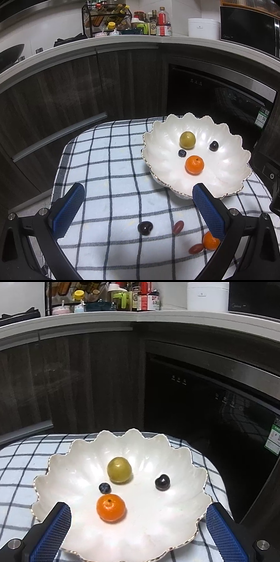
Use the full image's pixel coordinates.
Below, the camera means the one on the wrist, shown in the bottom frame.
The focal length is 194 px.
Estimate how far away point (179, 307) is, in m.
0.732
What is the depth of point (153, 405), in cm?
80.1
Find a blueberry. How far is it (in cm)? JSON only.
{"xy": [105, 488], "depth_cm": 35.1}
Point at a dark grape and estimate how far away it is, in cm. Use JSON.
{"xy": [162, 482], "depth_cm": 35.4}
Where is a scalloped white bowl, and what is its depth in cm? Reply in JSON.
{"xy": [79, 534], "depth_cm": 27.8}
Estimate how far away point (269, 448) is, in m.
0.401
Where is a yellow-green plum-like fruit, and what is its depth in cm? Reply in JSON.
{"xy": [119, 470], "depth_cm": 36.1}
